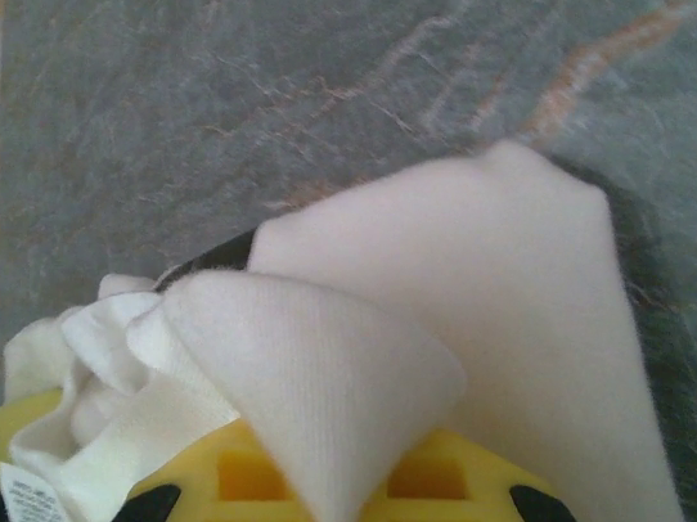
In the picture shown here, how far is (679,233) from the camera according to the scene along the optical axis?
0.091m

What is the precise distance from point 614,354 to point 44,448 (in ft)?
0.429

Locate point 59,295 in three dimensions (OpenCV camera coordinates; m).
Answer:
(-0.181, 0.021, 0.312)

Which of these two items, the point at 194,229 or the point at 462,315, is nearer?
the point at 462,315

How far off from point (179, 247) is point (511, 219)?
0.151 metres

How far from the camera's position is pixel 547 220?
0.097m

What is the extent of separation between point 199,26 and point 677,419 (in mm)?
198

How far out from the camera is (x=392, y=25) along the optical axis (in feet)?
0.429

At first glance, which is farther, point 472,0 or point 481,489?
point 472,0

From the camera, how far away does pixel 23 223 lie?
0.359 m

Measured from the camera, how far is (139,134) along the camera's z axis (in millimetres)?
231

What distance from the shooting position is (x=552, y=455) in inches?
3.76

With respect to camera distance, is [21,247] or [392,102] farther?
[21,247]

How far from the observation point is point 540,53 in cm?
10.5

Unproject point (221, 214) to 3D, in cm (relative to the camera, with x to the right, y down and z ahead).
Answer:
(-4.8, -1.8, 18.8)

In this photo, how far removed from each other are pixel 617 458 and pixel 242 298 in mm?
73

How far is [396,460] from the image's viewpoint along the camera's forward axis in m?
0.071

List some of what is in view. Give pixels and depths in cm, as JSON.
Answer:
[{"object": "care label", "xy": [36, 503], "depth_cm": 12.2}]
